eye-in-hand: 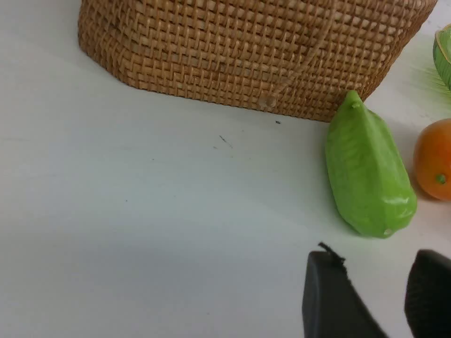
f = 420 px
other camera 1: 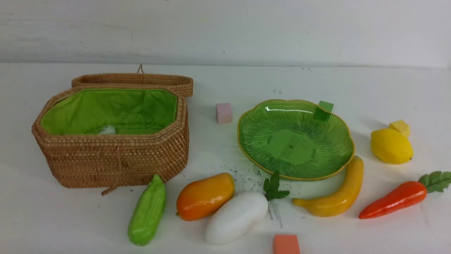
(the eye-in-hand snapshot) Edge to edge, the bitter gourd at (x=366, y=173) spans 49 millimetres.
